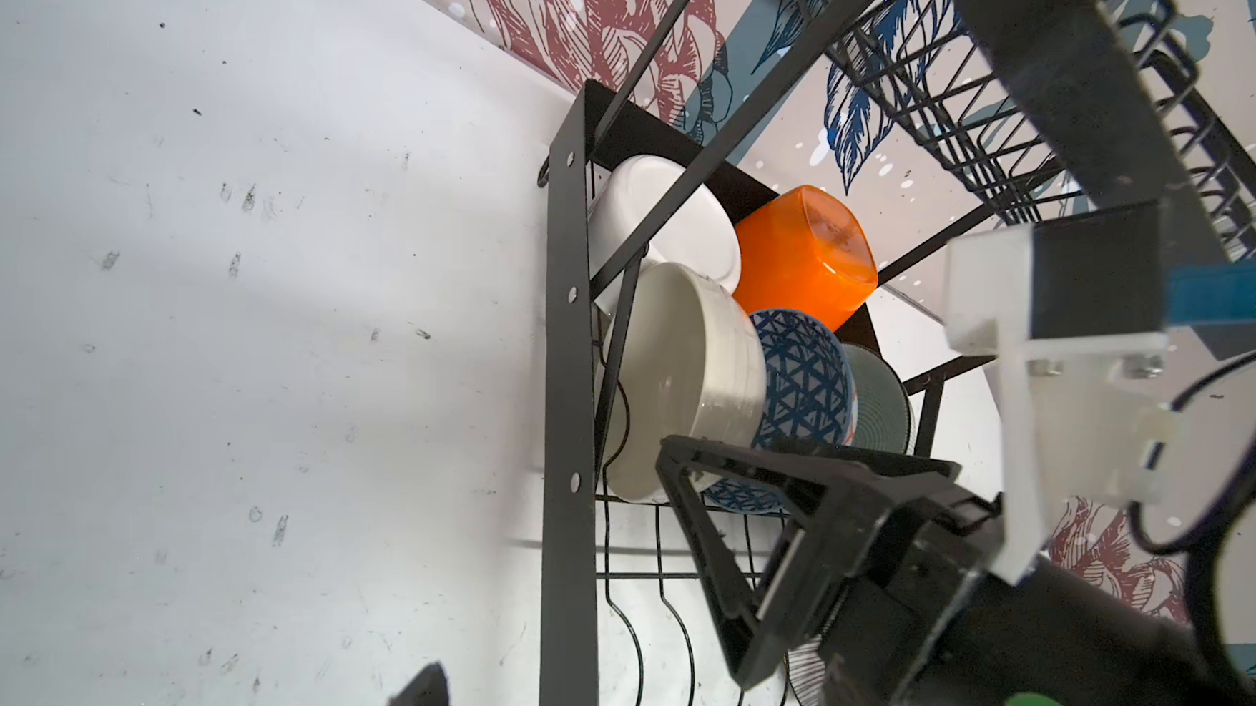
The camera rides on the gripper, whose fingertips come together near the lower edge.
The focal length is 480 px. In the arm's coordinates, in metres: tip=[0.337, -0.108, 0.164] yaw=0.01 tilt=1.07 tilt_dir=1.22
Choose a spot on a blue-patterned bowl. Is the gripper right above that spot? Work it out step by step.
Blue-patterned bowl: at (809, 398)
Where the gripper would land: (430, 689)
Error right in the picture ≈ 0.145 m
Error up in the picture ≈ 0.127 m
Picture right, in the arm's axes = (cos(yaw), sin(yaw)) = (cos(0.01), sin(0.01)) = (1.000, 0.010)
Picture up, in the arm's axes = (-sin(yaw), cos(yaw)) = (-0.010, 1.000)
Move = error right × picture right + error up × picture up = 0.145 × (1.000, 0.010) + 0.127 × (-0.010, 1.000) = (0.144, 0.128) m
Target = tip + move = (0.337, -0.108) + (0.144, 0.128) = (0.481, 0.020) m
Length of the move = √(0.144² + 0.128²) = 0.193 m
Lined up (within 0.02 m)? 0.193 ≥ 0.02, so no
